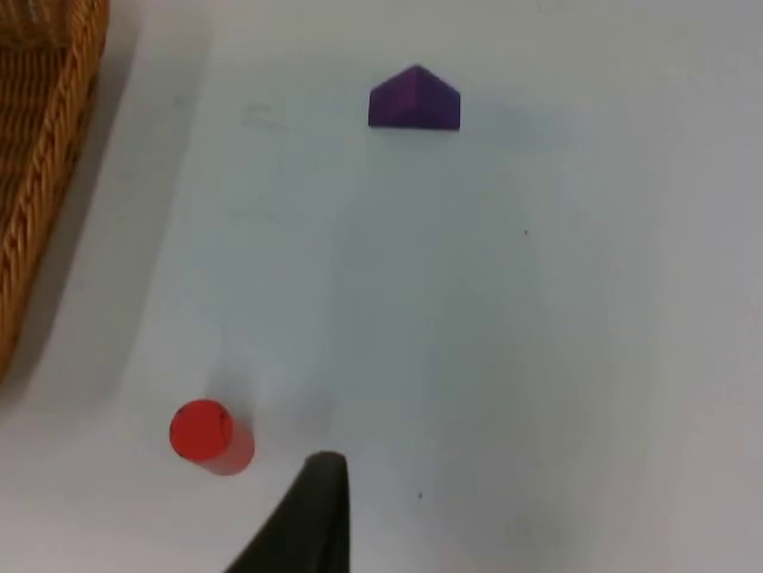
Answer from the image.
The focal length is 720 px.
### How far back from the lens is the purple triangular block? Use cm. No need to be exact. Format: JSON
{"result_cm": 44}

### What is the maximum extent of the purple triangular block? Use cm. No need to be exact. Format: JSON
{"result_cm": 6}

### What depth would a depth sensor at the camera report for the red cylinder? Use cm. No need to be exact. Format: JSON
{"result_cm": 33}

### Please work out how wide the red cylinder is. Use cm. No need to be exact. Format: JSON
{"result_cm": 3}

